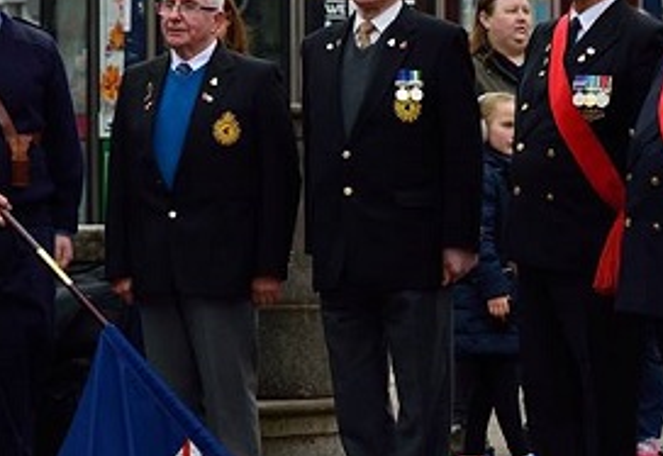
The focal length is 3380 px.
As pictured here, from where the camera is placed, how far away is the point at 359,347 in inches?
434

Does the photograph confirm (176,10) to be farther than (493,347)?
No

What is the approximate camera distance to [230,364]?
11.1 m

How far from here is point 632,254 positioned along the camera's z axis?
10196mm

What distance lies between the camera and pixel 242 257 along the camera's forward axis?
11.0 meters

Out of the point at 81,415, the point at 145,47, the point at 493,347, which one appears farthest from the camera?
the point at 145,47

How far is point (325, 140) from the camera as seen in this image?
1105 cm

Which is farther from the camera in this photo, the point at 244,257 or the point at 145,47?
the point at 145,47

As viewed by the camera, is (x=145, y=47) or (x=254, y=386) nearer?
(x=254, y=386)

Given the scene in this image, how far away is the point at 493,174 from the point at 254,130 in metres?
2.64

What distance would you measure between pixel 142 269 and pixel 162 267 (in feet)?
0.30

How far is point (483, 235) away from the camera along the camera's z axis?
13.5 meters

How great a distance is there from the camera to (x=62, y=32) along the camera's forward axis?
24.2m

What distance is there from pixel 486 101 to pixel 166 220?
287 cm

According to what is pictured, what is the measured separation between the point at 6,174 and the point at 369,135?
3.88 feet

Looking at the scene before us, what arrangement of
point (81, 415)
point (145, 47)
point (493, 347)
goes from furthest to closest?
point (145, 47)
point (493, 347)
point (81, 415)

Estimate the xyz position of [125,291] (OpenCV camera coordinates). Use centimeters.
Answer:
(-68, 21, 1118)

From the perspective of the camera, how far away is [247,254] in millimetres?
10991

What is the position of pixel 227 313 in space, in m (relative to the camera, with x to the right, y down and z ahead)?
(-0.34, 0.28, 11.04)

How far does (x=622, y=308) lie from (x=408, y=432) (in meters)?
1.10

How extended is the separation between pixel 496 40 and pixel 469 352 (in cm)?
132

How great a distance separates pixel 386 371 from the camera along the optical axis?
1109 cm

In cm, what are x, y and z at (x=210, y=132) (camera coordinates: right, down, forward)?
(-39, -31, 1102)
